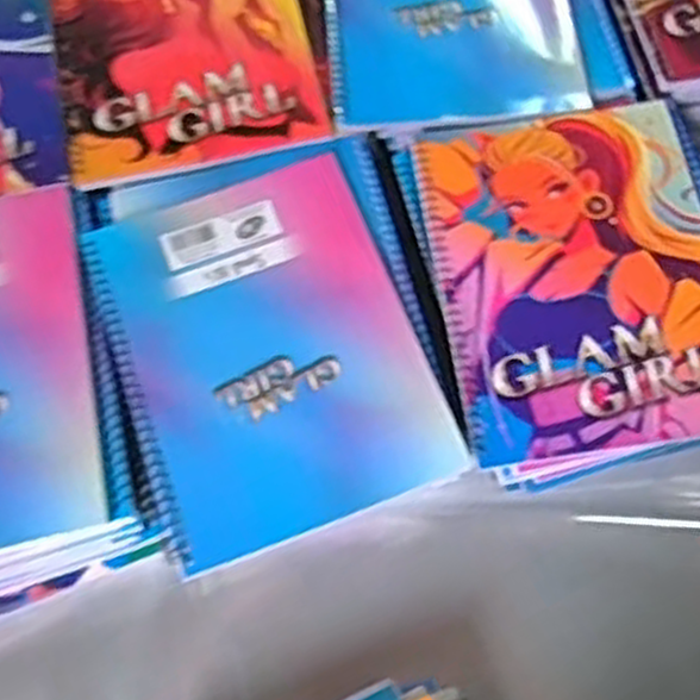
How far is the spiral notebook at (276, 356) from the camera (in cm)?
49.2
